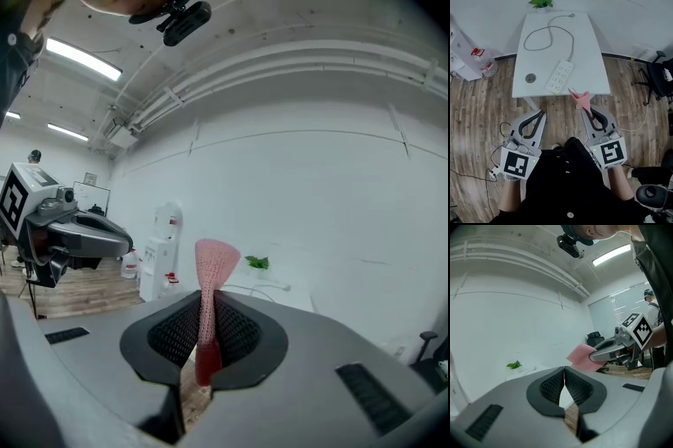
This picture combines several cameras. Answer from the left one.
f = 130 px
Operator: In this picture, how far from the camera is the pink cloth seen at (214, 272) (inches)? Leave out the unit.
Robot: 4.2
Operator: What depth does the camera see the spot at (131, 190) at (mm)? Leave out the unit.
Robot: 2475
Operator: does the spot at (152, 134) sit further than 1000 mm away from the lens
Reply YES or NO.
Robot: YES
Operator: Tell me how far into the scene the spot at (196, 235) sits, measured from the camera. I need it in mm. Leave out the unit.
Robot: 1471
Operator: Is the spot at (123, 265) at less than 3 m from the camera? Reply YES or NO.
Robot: YES
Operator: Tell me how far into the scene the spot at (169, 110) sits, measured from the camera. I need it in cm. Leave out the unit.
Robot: 153.8
